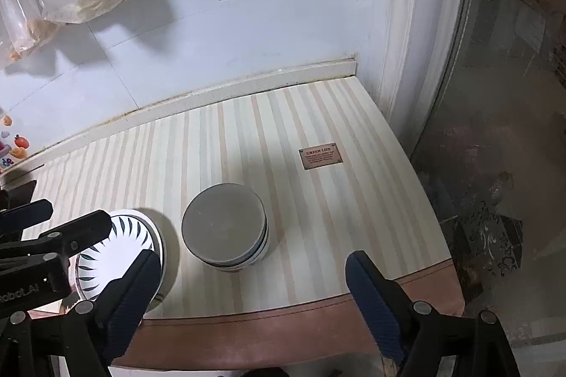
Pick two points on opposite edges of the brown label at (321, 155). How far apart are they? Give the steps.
Real span ≈ 7.5 cm
Edge pixels: (301, 160), (339, 151)
Span in the image = √((339 − 301)² + (160 − 151)²) = 39 px
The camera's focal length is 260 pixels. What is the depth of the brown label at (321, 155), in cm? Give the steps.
Depth = focal length × real span / span in the image = 260 × 7.5 / 39 = 50.0 cm
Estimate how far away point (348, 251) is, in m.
0.381
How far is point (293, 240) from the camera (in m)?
0.409
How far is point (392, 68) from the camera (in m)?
0.455
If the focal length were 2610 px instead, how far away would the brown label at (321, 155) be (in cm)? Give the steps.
Depth = focal length × real span / span in the image = 2610 × 7.5 / 39 = 501.9 cm
